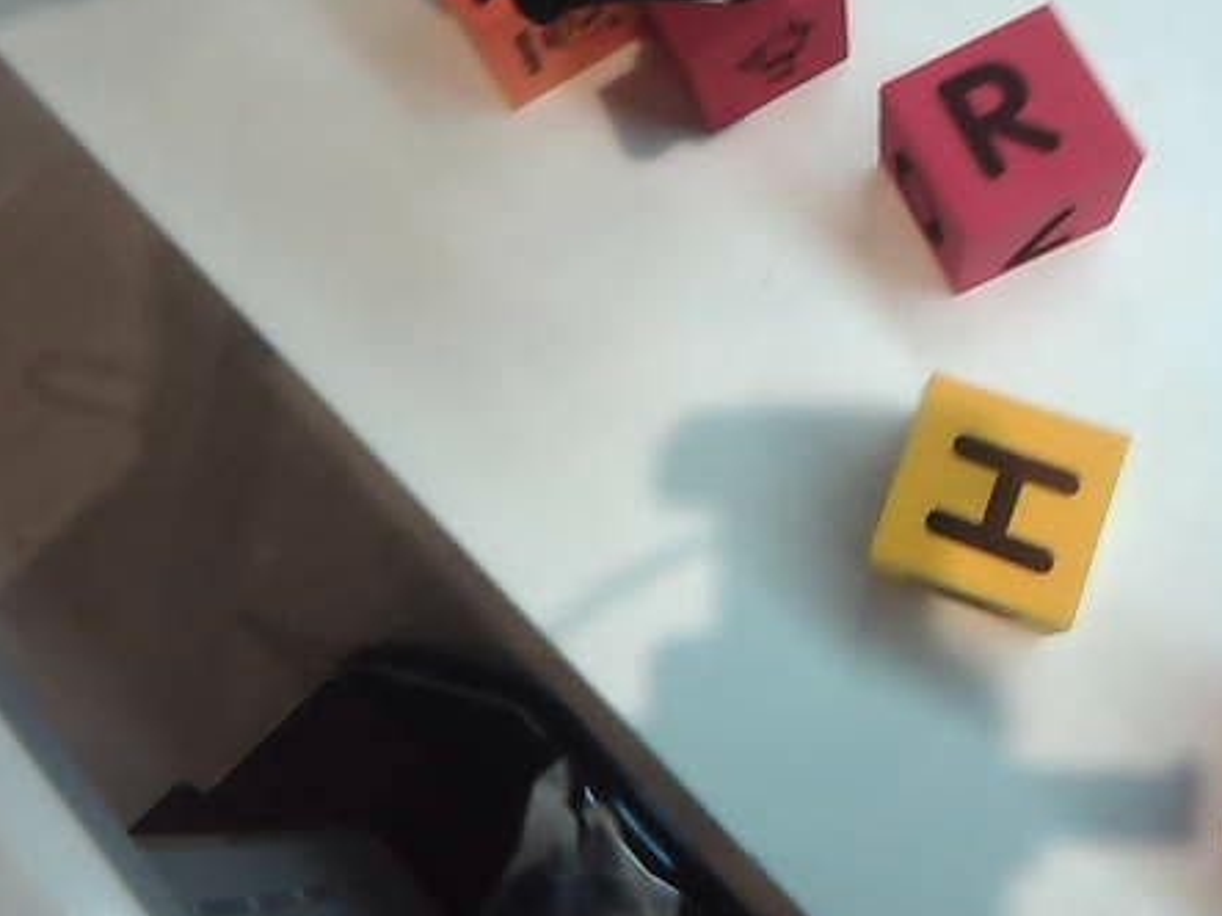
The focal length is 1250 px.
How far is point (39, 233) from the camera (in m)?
1.317
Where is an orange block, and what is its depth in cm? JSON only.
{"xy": [528, 56], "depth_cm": 38.7}
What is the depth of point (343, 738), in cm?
104.4
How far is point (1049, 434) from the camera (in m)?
0.309
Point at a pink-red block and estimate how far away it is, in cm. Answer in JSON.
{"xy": [1013, 158], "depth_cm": 32.6}
